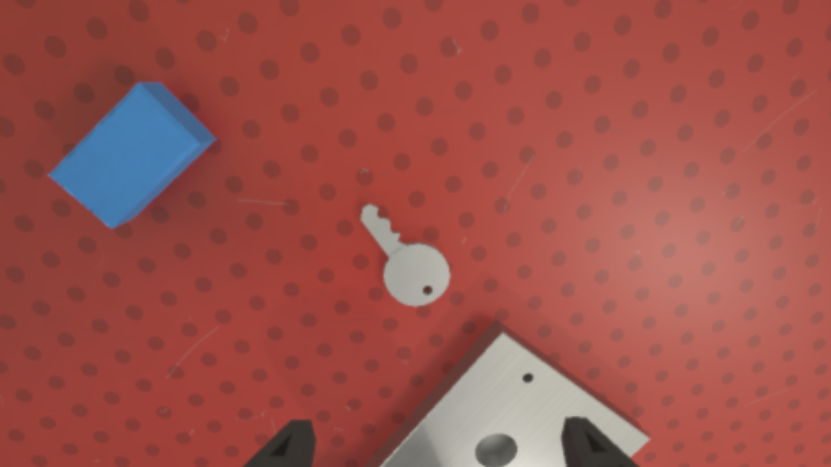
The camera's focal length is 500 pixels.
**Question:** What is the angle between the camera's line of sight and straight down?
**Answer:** 16°

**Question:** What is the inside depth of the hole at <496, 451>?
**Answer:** 0.3 inches

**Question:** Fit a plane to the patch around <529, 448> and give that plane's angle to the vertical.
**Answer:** 90°

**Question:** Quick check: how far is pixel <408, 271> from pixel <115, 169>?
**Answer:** 3.9 inches

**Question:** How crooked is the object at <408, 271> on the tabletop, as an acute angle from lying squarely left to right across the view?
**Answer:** 37°

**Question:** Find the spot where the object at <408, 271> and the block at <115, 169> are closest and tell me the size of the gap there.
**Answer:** 2.1 inches

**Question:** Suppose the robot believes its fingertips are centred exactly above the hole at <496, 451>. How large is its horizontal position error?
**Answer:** 2.9 inches

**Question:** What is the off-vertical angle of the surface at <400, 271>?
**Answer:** 90°

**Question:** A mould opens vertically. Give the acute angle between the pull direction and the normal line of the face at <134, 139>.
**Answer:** 0°

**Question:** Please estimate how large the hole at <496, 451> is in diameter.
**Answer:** 0.7 inches

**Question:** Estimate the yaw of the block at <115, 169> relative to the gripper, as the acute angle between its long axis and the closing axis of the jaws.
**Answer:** 39°

